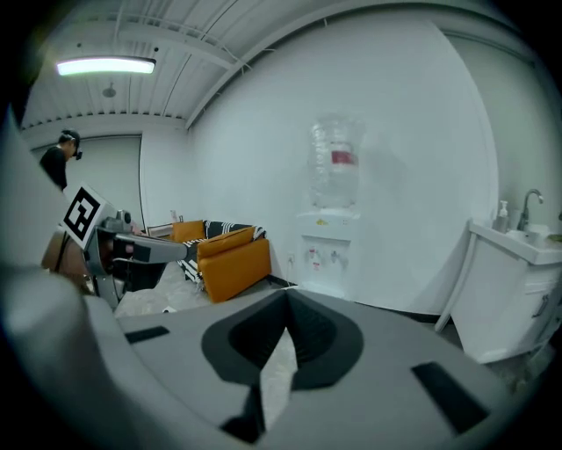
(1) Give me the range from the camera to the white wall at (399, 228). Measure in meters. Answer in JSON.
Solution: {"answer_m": 0.663}
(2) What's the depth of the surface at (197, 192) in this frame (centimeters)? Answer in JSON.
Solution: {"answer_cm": 232.7}
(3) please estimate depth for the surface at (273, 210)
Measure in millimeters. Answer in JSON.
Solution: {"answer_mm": 1234}
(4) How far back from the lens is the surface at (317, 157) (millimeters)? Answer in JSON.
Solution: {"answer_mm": 600}
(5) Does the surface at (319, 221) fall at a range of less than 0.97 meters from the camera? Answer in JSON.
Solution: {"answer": true}
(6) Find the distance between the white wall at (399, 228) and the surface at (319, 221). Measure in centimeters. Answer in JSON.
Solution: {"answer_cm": 55.6}
